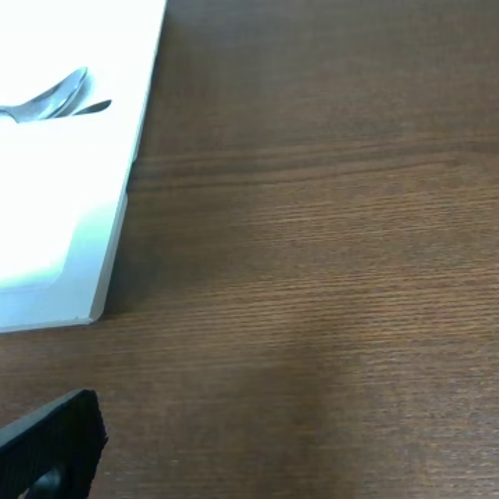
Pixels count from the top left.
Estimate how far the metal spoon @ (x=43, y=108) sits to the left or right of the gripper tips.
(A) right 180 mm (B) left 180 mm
B
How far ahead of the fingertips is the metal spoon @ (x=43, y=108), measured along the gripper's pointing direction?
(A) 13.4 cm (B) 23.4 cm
B
